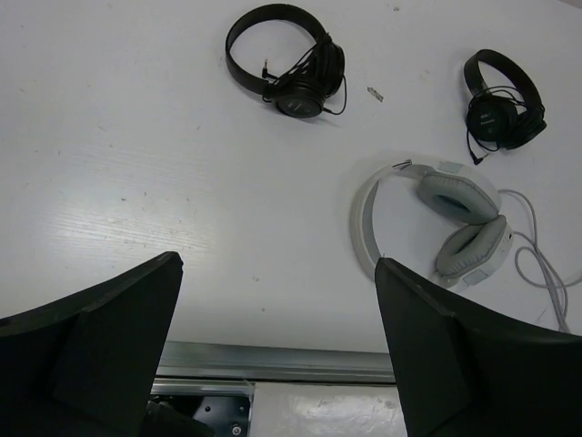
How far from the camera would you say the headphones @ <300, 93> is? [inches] 17.9
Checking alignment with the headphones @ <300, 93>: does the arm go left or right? right
